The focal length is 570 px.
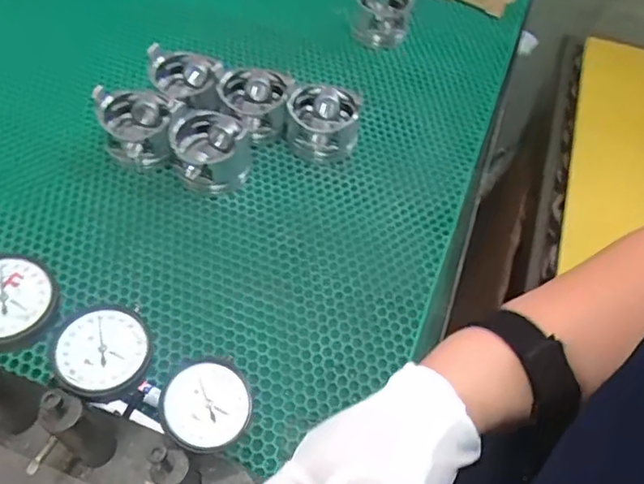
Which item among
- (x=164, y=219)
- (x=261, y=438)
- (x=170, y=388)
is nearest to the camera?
(x=170, y=388)

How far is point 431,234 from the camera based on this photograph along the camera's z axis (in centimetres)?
68.7

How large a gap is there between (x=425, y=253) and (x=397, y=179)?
5.16 inches

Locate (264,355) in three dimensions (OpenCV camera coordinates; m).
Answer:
(-0.056, 0.112, 0.562)

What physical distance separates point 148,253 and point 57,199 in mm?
144

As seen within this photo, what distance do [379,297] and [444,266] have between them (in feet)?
0.298

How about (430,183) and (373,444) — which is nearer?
(373,444)

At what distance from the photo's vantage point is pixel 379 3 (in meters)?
1.023

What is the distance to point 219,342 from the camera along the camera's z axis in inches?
22.39

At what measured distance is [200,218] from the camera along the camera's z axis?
67.4 cm

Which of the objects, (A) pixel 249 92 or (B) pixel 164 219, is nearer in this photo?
(B) pixel 164 219

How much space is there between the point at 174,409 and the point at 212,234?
1.116ft

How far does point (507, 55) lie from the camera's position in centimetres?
110.1

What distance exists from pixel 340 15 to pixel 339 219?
51.1cm

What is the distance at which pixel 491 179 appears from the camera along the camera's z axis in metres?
2.319

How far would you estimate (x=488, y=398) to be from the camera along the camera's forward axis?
27.4 centimetres

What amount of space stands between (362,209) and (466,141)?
0.764 ft

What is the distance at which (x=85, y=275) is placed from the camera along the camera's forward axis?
60.7 centimetres

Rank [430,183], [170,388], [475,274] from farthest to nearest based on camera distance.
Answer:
1. [475,274]
2. [430,183]
3. [170,388]

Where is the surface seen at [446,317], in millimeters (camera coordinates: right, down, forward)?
(135, 82, 616)

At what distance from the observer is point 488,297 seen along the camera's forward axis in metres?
0.999

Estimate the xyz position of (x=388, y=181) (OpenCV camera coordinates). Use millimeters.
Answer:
(87, -79, 747)

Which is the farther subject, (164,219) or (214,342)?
(164,219)
